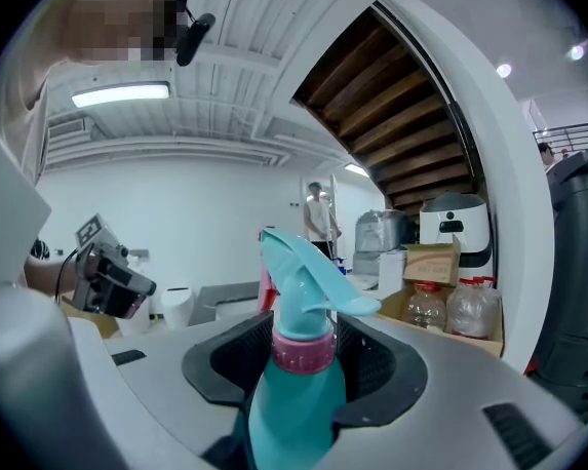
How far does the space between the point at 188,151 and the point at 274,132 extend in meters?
1.383

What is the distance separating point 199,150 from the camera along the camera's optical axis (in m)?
2.098

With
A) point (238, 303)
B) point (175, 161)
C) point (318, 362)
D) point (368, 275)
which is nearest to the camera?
point (318, 362)

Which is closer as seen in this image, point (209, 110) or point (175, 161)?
point (209, 110)

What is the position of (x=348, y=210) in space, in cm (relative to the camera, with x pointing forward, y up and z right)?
(348.3, 56.9, 127.0)

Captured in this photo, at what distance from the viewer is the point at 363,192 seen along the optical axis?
12.364 feet

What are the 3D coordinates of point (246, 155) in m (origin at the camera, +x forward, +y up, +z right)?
(2.449, 1.356, -0.815)

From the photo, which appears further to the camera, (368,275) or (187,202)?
(187,202)

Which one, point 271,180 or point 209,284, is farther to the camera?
point 271,180

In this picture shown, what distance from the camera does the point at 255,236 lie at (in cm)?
258.6

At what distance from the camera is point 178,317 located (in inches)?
57.85

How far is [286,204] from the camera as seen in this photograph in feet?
9.404

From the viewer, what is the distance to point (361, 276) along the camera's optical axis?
4.685 feet

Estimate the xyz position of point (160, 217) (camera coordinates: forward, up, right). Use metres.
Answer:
(1.976, 0.278, -2.038)

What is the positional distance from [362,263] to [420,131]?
1557mm

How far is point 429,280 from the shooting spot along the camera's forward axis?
678 millimetres

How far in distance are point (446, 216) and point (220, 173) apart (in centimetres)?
291.7

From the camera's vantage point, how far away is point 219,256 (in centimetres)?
232.1

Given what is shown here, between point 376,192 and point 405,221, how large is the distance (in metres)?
3.066

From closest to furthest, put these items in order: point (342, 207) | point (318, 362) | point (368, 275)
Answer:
1. point (318, 362)
2. point (368, 275)
3. point (342, 207)

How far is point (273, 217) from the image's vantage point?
108.12 inches

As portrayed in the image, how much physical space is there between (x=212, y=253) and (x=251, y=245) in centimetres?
63.7

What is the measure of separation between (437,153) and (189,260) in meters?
3.541
